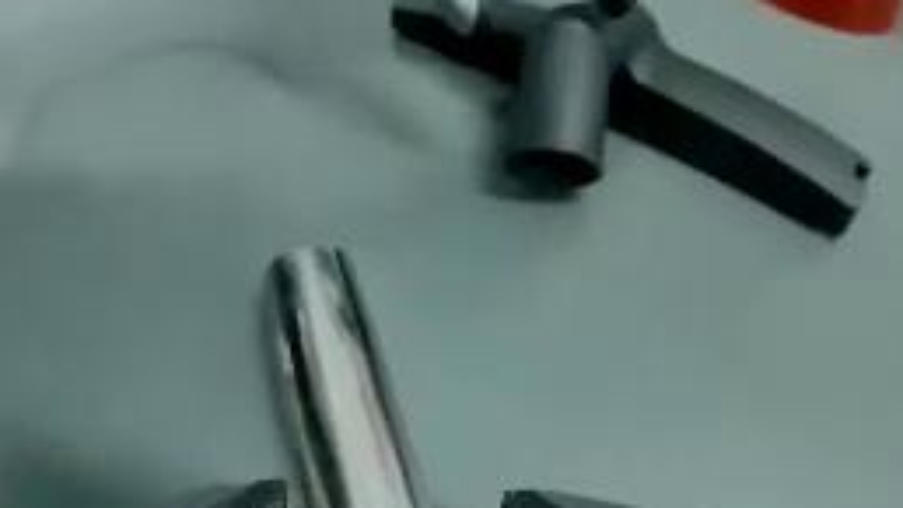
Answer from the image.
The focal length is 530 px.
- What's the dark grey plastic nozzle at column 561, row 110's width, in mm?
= 38
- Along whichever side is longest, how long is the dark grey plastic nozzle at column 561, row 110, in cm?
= 7.9
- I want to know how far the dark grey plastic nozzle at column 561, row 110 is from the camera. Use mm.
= 194
